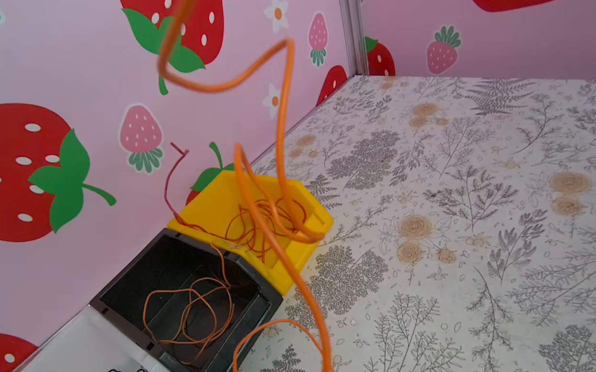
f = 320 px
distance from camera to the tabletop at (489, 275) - 32.9 centimetres
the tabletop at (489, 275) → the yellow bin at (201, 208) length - 36.0 centimetres
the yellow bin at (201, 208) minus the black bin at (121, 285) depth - 8.3 centimetres
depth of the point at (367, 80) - 77.5 centimetres
